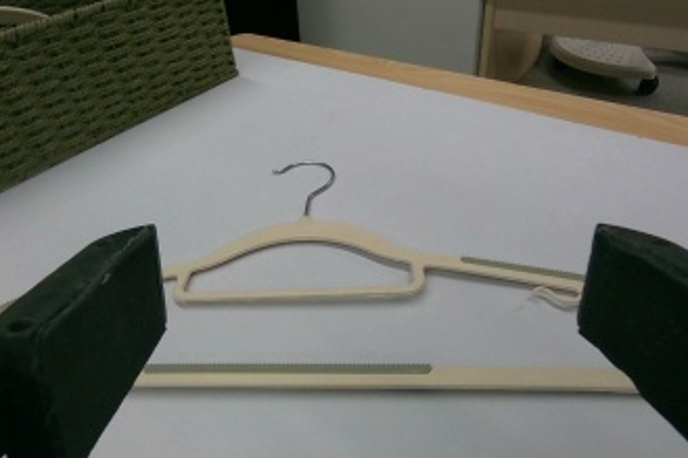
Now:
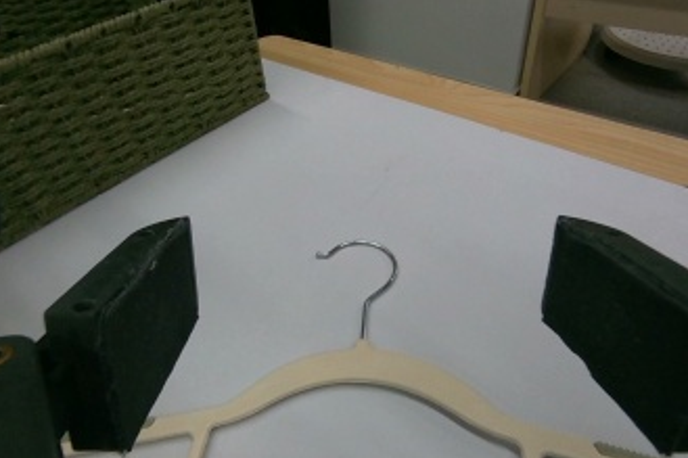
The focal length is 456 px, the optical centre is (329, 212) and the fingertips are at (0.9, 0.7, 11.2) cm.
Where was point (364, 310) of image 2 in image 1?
[308, 201]
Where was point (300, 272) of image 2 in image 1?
[259, 182]
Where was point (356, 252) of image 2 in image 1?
[303, 168]
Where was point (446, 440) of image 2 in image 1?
[361, 267]
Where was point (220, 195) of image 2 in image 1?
[195, 141]
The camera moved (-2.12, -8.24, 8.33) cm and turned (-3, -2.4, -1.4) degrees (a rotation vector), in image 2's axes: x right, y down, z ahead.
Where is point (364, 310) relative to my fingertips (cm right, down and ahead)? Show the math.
In image 1: (308, 201)
Lens distortion: small
Corrected for the turn = (308, 201) rotated by (3, 2.4, 1.4) degrees = (328, 177)
Shift in y = 177 − 310 = -133 px
Pixels from centre = 177 − 212 = -35 px
Depth = (focal length × move down − pixels from centre × move ahead) / shift = (456 × (-8.24) − (-35) × 8.33) / (-133) = (-3757.44 − (-291.55)) / (-133) = -3465.89 / (-133) = 26.1 cm
Right of the camera = (x − centre x) × depth / focal length = (364 − 329) × 26.1 / 456 = 2.0 cm
Down from the camera = (y − centre y) × depth / focal length = (310 − 212) × 26.1 / 456 = 5.6 cm
From the fingertips = (right, down, depth) − fingertips = (2.0, 5.6, 26.1) − (0.9, 0.7, 11.2) = (1.1, 4.9, 14.9) cm
Between the fingers? no
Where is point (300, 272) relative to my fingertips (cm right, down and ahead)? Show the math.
In image 1: (259, 182)
Lens distortion: small
Corrected for the turn = (259, 182) rotated by (3, 2.4, 1.4) degrees = (279, 157)
Shift in y = 157 − 272 = -115 px
Pixels from centre = 157 − 212 = -55 px
Depth = (focal length × move down − pixels from centre × move ahead) / shift = (456 × (-8.24) − (-55) × 8.33) / (-115) = (-3757.44 − (-458.15)) / (-115) = -3299.29 / (-115) = 28.7 cm
Right of the camera = (x − centre x) × depth / focal length = (300 − 329) × 28.7 / 456 = -1.8 cm
Down from the camera = (y − centre y) × depth / focal length = (272 − 212) × 28.7 / 456 = 3.8 cm
From the fingertips = (right, down, depth) − fingertips = (-1.8, 3.8, 28.7) − (0.9, 0.7, 11.2) = (-2.7, 3.1, 17.5) cm
Between the fingers? no
